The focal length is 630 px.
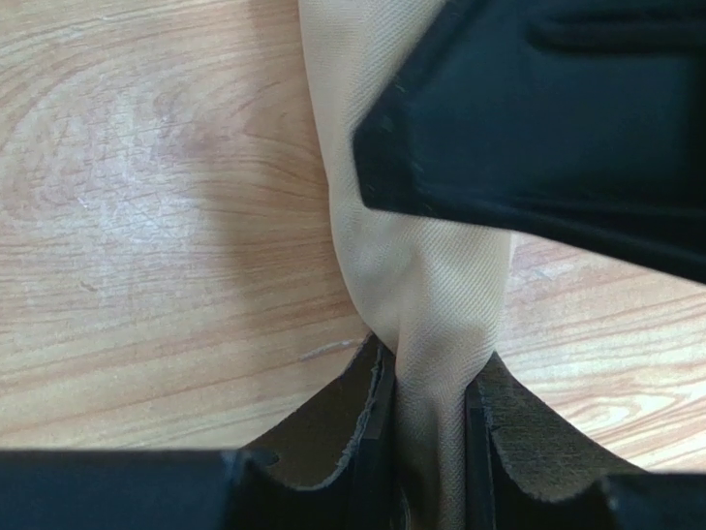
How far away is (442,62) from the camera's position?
76mm

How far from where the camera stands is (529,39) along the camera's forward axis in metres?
0.068

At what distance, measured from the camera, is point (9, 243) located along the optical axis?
13.9 cm

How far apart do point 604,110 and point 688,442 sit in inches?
6.07

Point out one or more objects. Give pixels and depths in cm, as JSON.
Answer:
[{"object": "pale peach napkin", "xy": [415, 270], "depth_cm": 11.8}]

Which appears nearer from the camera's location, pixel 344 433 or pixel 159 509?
pixel 159 509

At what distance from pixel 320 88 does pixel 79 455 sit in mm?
99

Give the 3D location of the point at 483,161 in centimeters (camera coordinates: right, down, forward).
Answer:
(1.7, -1.3, 7.8)

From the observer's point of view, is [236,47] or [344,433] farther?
[236,47]

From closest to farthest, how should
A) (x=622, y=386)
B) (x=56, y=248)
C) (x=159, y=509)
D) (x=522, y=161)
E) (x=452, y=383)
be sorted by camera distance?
(x=159, y=509) < (x=522, y=161) < (x=452, y=383) < (x=56, y=248) < (x=622, y=386)

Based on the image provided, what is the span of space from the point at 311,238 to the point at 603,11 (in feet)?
0.311

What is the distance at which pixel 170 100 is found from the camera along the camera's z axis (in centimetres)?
13.6

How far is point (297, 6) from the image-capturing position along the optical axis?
13.3cm

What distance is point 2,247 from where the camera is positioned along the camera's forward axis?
0.458 feet

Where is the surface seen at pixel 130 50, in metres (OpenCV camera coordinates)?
(-0.044, -0.043, 0.132)

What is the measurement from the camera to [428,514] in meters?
0.115

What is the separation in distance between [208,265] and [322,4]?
6.2 cm

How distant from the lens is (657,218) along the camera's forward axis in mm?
67
